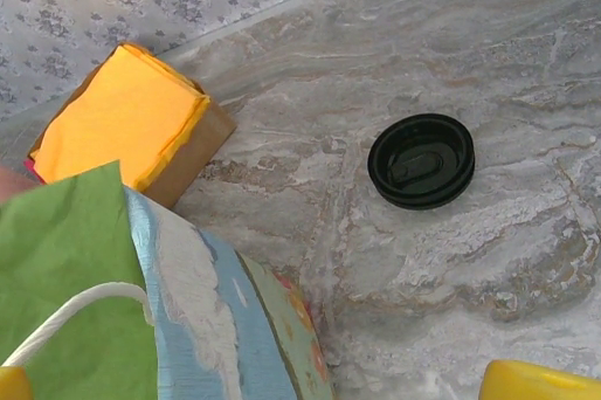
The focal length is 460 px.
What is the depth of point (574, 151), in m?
0.385
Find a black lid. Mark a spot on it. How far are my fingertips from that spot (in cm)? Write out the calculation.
Where the fingertips would meet: pixel (256, 386), depth: about 9.3 cm
Black lid: pixel (420, 163), depth: about 41.7 cm
Forward = object depth - fingertip depth = 41.7 - 9.3 = 32.4 cm
Right of the fingertips: about 15.3 cm
Down from the fingertips: about -8.1 cm
Straight-line distance = sqrt(forward^2 + right^2 + down^2) = sqrt(32.4^2 + 15.3^2 + (-8.1)^2) = 36.7 cm
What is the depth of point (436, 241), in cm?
40.7
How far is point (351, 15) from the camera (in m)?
0.534
